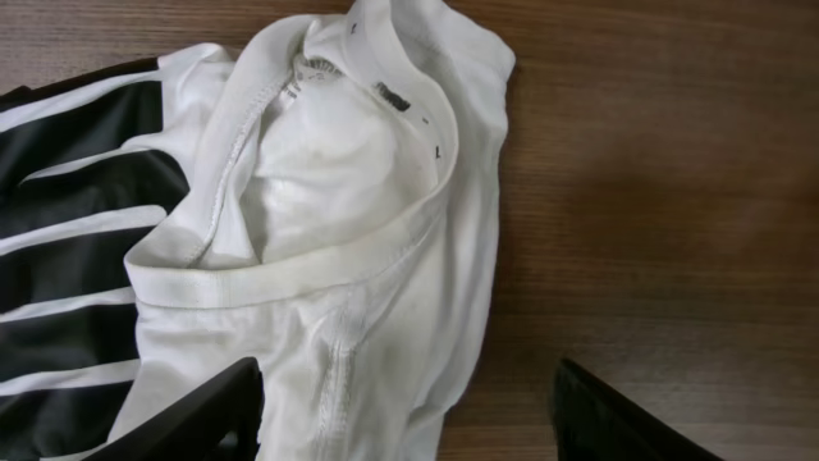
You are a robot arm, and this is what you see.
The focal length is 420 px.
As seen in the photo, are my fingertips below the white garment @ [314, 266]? Yes
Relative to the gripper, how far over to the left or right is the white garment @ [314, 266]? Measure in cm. Left by 3.8 centimetres
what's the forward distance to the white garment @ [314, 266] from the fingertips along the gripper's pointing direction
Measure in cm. 7.1 centimetres
